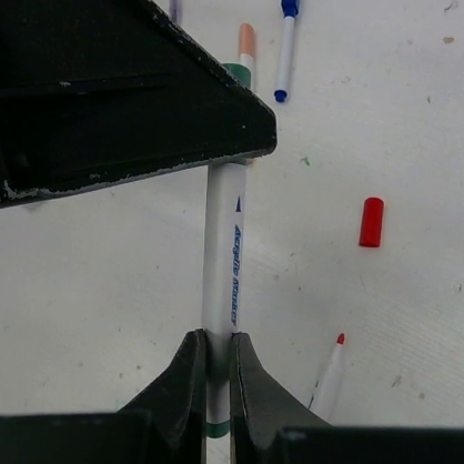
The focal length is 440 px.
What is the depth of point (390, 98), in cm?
29.9
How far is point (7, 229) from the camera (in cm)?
39.5
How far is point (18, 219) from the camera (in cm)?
39.3
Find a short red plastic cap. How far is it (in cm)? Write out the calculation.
Location: (372, 221)
Opposite edges: (369, 246), (375, 198)
Size in the image = √((375 − 369)² + (246 − 198)²) = 48 px
Physical size ≈ 3.2 cm
Distance from the camera = focal length × physical size ÷ size in the image = 440 × 3.2 ÷ 48 = 29.3 cm
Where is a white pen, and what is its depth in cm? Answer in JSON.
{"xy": [285, 50], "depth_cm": 33.6}
